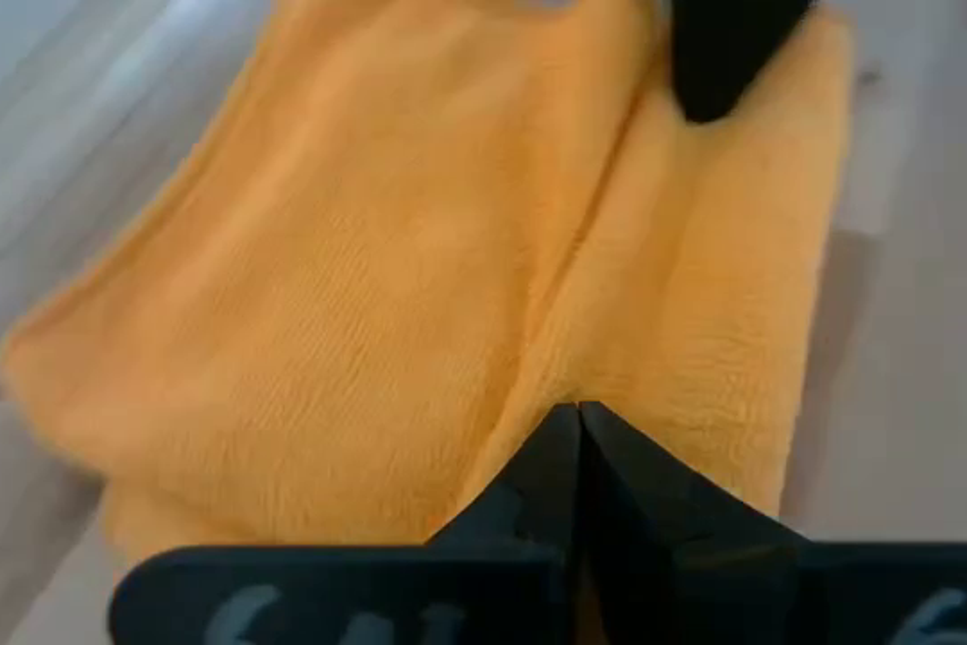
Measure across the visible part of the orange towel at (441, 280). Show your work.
Real span: about 16.7 cm
Opposite edges: (76, 280), (815, 280)
Span in the image = 815 - 76 = 739 px
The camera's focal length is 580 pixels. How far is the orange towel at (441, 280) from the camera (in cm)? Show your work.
Depth = focal length * real span / span in the image = 580 * 16.7 / 739 = 13.1 cm
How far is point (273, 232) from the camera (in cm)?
13.5
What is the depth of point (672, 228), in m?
0.130
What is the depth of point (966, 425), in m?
0.113
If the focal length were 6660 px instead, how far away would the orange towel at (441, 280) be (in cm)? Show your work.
Depth = focal length * real span / span in the image = 6660 * 16.7 / 739 = 150.5 cm
